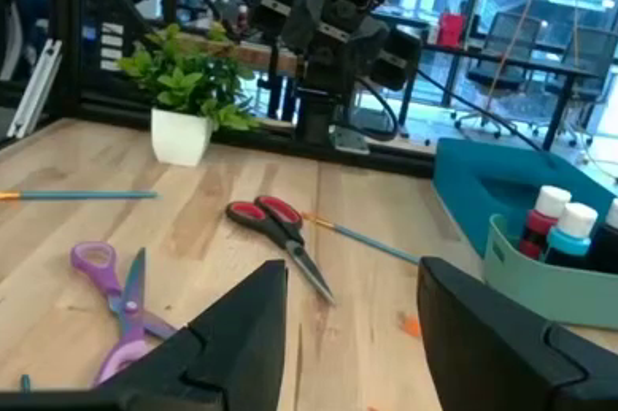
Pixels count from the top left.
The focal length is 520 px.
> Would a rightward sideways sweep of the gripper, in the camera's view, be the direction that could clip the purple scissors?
no
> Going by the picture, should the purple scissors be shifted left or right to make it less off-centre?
right
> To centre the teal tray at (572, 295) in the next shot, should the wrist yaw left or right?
right
